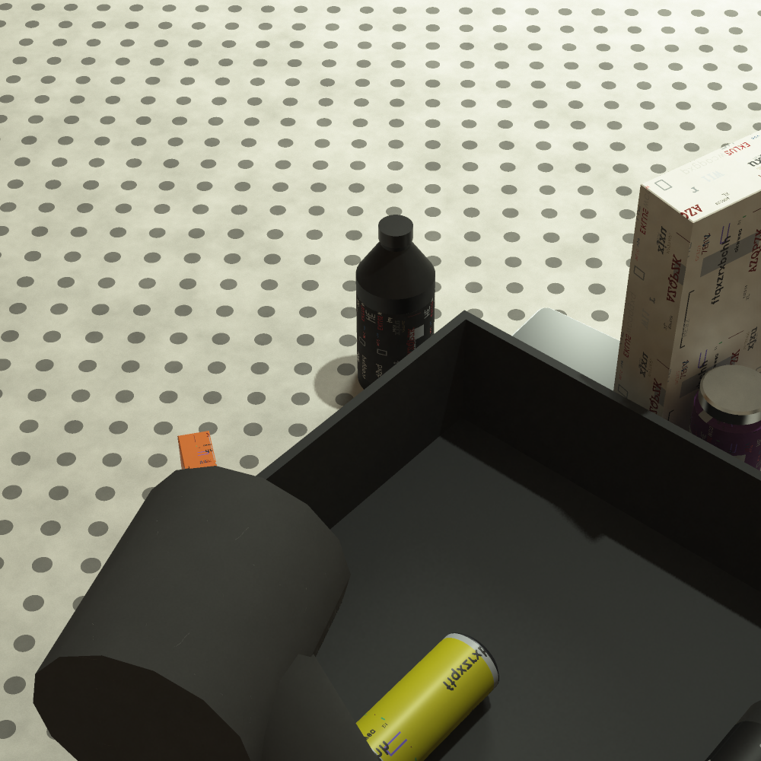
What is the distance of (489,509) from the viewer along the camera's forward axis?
1374 millimetres

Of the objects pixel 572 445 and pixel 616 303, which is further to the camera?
pixel 616 303

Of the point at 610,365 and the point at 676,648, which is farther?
the point at 610,365

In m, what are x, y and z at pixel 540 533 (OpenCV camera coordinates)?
(0.134, 0.128, 1.354)

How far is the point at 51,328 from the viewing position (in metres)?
1.55

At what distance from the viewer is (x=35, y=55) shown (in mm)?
1903

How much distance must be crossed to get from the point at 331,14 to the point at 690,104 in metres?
0.46

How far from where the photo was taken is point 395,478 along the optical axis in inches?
55.17

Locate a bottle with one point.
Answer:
(393, 300)

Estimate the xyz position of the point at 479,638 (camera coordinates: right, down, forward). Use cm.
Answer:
(7.8, 20.3, 127.5)

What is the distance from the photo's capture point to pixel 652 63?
188.6 centimetres

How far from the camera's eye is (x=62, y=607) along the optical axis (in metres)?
1.30

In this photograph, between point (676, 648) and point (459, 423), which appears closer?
point (676, 648)

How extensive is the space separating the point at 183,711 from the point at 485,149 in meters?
1.22

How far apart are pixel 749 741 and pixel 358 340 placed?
51.4cm

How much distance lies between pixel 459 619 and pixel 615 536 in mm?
159

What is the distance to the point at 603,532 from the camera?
1355mm

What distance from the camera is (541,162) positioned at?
5.722ft
